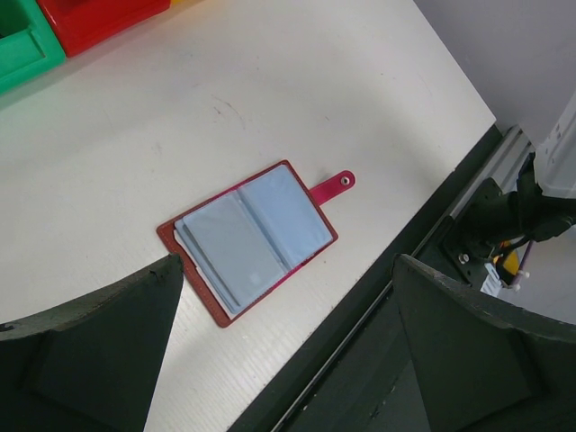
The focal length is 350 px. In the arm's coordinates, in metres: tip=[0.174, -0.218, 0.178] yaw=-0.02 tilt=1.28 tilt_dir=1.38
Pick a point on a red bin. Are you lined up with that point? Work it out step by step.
Red bin: at (83, 22)
Spot straight below the gripper: (187, 305)
Error right in the picture ~ -0.113 m
Error up in the picture ~ 0.208 m
Picture right, in the arm's axes = (cos(yaw), sin(yaw)) = (cos(-0.02), sin(-0.02)) = (1.000, -0.020)
Picture up, in the arm's axes = (-sin(yaw), cos(yaw)) = (0.020, 1.000)
Move = error right * picture right + error up * picture up = -0.113 * (1.000, -0.020) + 0.208 * (0.020, 1.000) = (-0.109, 0.210) m
New position = tip + move = (0.174, -0.218) + (-0.109, 0.210) = (0.065, -0.008) m
Length of the move = sqrt((-0.109)**2 + 0.210**2) = 0.237 m
Lined up (within 0.02 m)? 0.237 >= 0.02, so no
